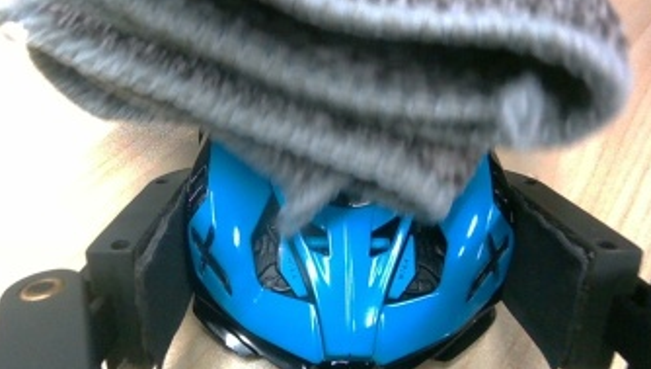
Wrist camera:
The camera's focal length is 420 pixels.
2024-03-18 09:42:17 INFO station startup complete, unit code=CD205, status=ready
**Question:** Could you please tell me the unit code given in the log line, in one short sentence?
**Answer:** The unit code in the log line is CD205.

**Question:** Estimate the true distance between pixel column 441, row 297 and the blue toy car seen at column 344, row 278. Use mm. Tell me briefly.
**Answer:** The distance is about 17 millimeters.

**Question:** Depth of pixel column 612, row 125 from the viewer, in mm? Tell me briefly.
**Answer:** 134 millimeters from the camera.

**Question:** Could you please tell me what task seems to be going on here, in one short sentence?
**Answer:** The gripper seems to be handling a toy car that is partly covered by a folded cloth.

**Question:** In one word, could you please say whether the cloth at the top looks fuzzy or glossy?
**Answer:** Fuzzy

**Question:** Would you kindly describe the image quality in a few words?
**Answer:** Bright, slightly soft and grainy.

